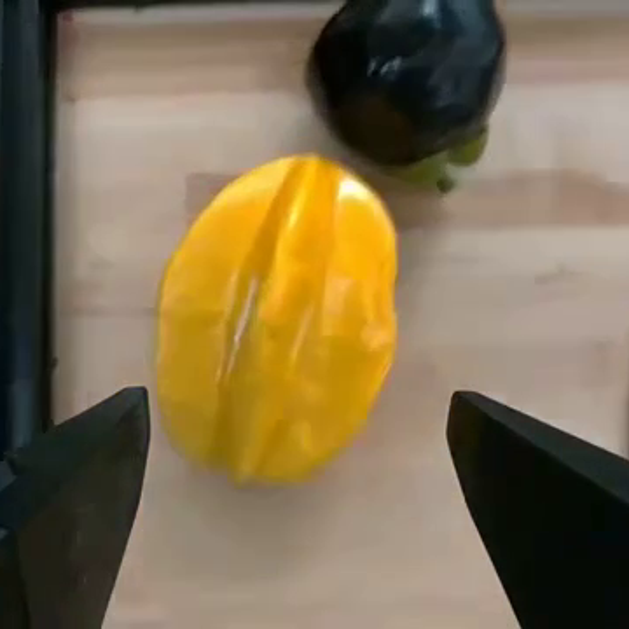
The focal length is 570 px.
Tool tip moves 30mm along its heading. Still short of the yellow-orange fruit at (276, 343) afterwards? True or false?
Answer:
True.
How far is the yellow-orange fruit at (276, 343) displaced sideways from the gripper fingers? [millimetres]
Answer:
left: 5
